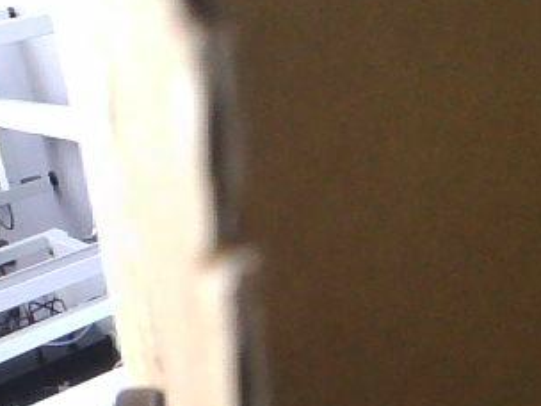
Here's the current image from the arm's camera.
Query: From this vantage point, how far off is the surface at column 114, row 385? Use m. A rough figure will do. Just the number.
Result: 1.9
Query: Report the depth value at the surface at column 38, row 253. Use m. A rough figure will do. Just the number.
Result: 2.7
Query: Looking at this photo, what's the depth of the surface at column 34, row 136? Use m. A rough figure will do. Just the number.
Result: 2.9
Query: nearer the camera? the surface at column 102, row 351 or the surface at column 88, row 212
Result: surface at column 102, row 351
